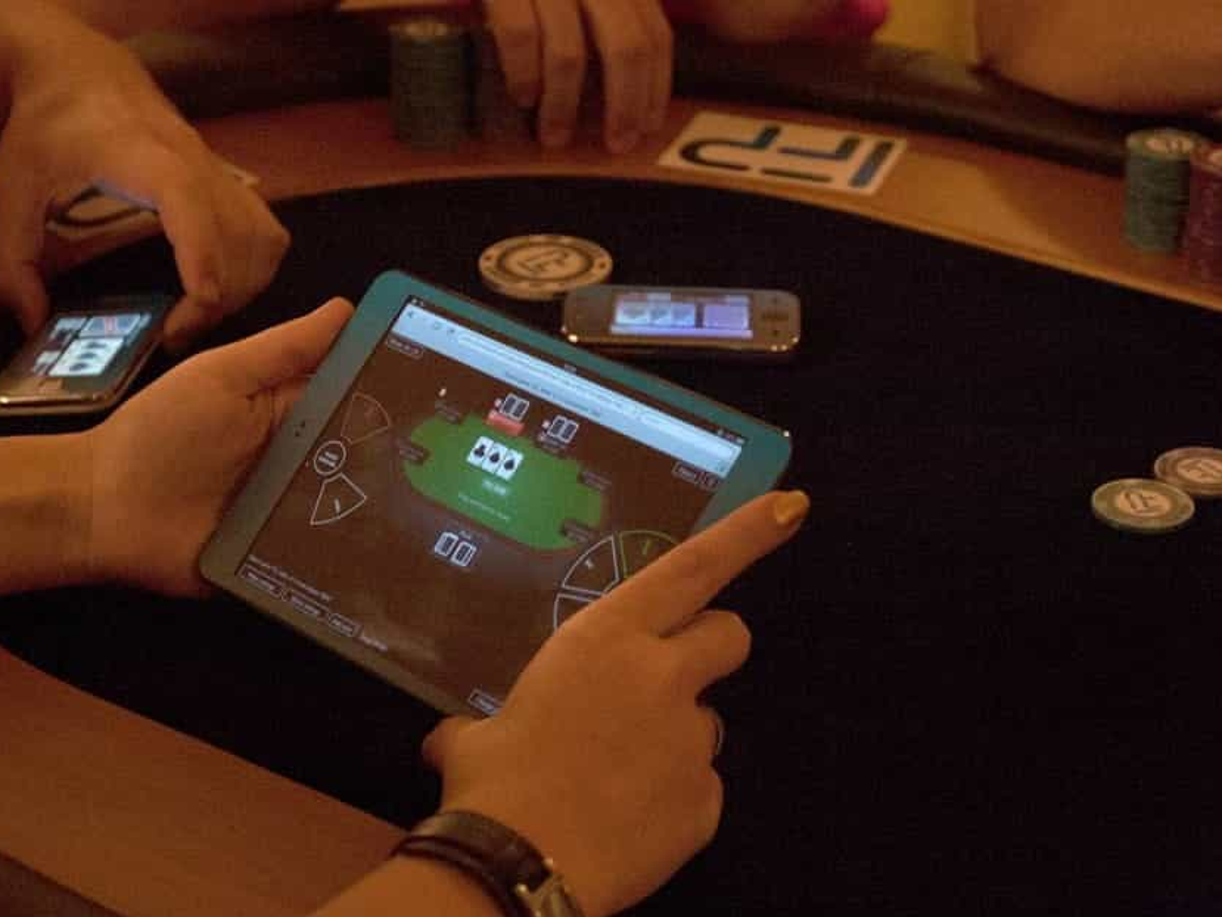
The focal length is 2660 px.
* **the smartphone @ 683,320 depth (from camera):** 118.9 centimetres
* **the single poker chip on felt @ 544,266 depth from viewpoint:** 125.5 centimetres
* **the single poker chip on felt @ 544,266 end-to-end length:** 6.2 centimetres
